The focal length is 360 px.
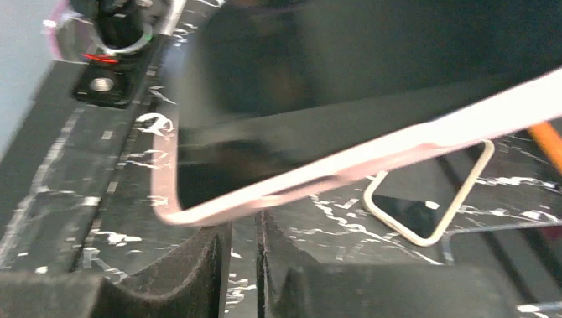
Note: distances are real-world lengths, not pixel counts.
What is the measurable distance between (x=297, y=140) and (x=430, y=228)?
0.32 m

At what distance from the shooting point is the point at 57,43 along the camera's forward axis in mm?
454

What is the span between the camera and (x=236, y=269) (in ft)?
0.36

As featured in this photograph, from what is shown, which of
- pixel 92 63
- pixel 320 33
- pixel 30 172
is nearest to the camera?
pixel 320 33

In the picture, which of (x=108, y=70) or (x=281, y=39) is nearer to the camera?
(x=281, y=39)

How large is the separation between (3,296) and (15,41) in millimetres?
556

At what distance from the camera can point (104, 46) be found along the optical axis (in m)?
0.43

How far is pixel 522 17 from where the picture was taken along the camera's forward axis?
0.05m

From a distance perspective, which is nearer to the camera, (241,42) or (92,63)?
(241,42)

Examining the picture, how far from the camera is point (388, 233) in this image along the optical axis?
1.150 ft

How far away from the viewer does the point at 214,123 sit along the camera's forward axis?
101mm

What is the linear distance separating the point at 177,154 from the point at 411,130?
74mm

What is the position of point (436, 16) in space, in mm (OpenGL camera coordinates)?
(26, 24, -63)

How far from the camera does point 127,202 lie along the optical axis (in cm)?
34.9

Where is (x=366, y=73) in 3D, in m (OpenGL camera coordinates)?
(0.016, 0.016, -0.069)

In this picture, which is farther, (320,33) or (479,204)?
(479,204)

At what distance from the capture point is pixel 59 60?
17.25 inches

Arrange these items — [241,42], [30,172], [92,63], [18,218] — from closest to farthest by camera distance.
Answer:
1. [241,42]
2. [18,218]
3. [30,172]
4. [92,63]

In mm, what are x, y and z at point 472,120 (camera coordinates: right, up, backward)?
(27, 5, -54)

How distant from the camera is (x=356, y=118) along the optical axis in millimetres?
67

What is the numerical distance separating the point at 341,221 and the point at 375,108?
0.984ft

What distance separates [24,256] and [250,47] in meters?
0.34

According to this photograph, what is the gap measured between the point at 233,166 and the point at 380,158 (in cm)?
4.0
